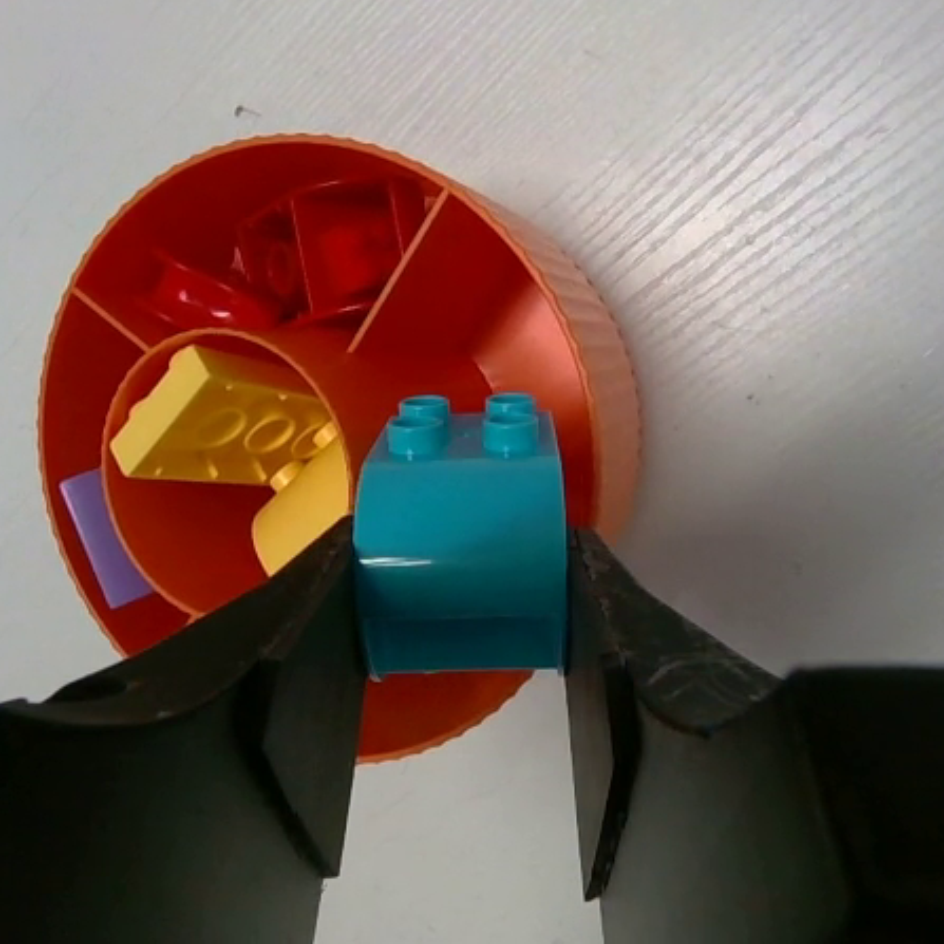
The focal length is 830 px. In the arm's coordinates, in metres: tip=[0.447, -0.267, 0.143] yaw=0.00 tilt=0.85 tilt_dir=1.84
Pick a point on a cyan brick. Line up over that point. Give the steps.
Cyan brick: pixel (461, 531)
Going straight down, the gripper lands at: (469, 538)
Offset right in the image ≈ 0.004 m
Offset up in the image ≈ 0.004 m
Image right, in the arm's axes = (cos(yaw), sin(yaw)) = (cos(0.00), sin(0.00)) = (1.000, 0.000)
Image up, in the arm's axes = (-sin(yaw), cos(yaw)) = (0.000, 1.000)
Move = offset right · image right + offset up · image up = 0.004 · (1.000, 0.000) + 0.004 · (0.000, 1.000) = (0.004, 0.004) m
Goal = tip + move = (0.447, -0.267) + (0.004, 0.004) = (0.451, -0.263) m
Distance to move = √(0.004² + 0.004²) = 0.006 m
Lined up before moving (within 0.02 m)? 0.006 < 0.02, so yes
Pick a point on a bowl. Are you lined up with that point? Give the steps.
Bowl: pixel (594, 364)
Going straight down, the gripper lands at: (469, 538)
Offset right in the image ≈ 0.016 m
Offset up in the image ≈ 0.031 m
Image right, in the arm's axes = (cos(yaw), sin(yaw)) = (cos(0.00), sin(0.00)) = (1.000, 0.000)
Image up, in the arm's axes = (-sin(yaw), cos(yaw)) = (0.000, 1.000)
Move = offset right · image right + offset up · image up = 0.016 · (1.000, 0.000) + 0.031 · (0.000, 1.000) = (0.016, 0.031) m
Goal = tip + move = (0.447, -0.267) + (0.016, 0.031) = (0.463, -0.236) m
Distance to move = √(0.016² + 0.031²) = 0.035 m
Lined up (within 0.02 m)? 0.035 ≥ 0.02, so no
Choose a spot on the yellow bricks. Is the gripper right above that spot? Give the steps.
Yellow bricks: pixel (220, 421)
Going straight down, the gripper lands at: (469, 538)
Offset right in the image ≈ -0.063 m
Offset up in the image ≈ 0.019 m
Image right, in the arm's axes = (cos(yaw), sin(yaw)) = (cos(0.00), sin(0.00)) = (1.000, 0.000)
Image up, in the arm's axes = (-sin(yaw), cos(yaw)) = (0.000, 1.000)
Move = offset right · image right + offset up · image up = -0.063 · (1.000, 0.000) + 0.019 · (0.000, 1.000) = (-0.063, 0.019) m
Goal = tip + move = (0.447, -0.267) + (-0.063, 0.019) = (0.384, -0.248) m
Distance to move = √((-0.063)² + 0.019²) = 0.066 m
Lined up (within 0.02 m)? 0.066 ≥ 0.02, so no
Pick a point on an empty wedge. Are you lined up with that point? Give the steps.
Empty wedge: pixel (484, 322)
Going straight down, the gripper lands at: (469, 538)
Offset right in the image ≈ -0.022 m
Offset up in the image ≈ 0.044 m
Image right, in the arm's axes = (cos(yaw), sin(yaw)) = (cos(0.00), sin(0.00)) = (1.000, 0.000)
Image up, in the arm's axes = (-sin(yaw), cos(yaw)) = (0.000, 1.000)
Move = offset right · image right + offset up · image up = -0.022 · (1.000, 0.000) + 0.044 · (0.000, 1.000) = (-0.022, 0.044) m
Goal = tip + move = (0.447, -0.267) + (-0.022, 0.044) = (0.425, -0.223) m
Distance to move = √((-0.022)² + 0.044²) = 0.049 m
Lined up (within 0.02 m)? 0.049 ≥ 0.02, so no
